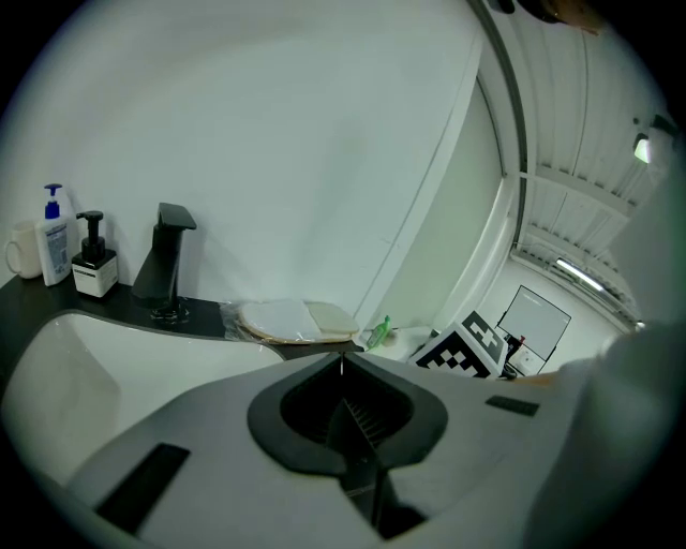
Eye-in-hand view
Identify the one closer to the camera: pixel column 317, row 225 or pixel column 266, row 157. Pixel column 266, row 157
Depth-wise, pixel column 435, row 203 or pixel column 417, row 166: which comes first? Pixel column 417, row 166
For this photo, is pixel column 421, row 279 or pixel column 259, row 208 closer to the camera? Pixel column 259, row 208
